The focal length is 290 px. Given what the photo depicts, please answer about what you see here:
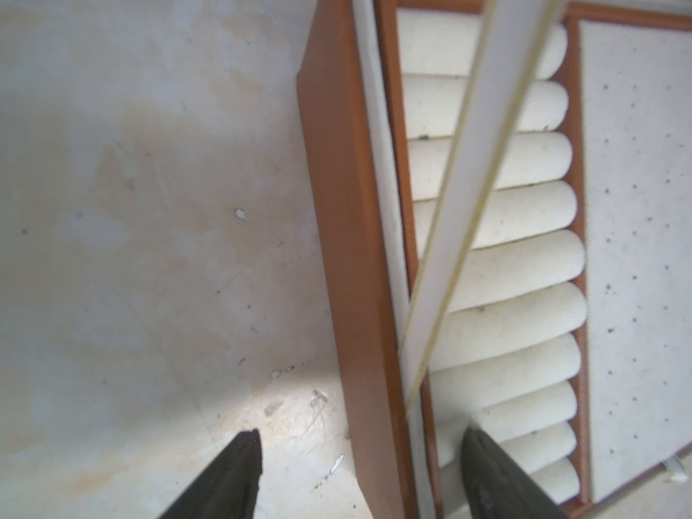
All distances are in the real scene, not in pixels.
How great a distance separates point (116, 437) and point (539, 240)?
0.154 m

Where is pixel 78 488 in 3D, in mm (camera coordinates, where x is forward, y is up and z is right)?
(100, -75, -94)

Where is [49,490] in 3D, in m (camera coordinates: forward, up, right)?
(0.097, -0.074, -0.101)

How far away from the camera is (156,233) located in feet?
0.344

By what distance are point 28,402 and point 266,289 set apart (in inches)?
3.24

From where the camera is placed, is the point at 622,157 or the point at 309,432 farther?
the point at 309,432

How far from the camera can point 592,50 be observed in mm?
85

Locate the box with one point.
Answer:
(344, 225)

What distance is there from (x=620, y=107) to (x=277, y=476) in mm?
175

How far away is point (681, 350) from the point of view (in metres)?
0.106

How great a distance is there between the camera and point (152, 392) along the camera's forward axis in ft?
0.347

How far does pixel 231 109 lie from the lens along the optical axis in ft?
0.363

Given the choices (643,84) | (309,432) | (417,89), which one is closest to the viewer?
(417,89)

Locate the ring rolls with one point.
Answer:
(501, 215)

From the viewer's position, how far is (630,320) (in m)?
0.095

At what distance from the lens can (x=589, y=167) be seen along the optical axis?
8.7 cm

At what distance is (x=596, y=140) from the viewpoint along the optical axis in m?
0.087

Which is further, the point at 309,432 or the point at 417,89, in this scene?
the point at 309,432

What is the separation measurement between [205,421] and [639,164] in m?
0.174
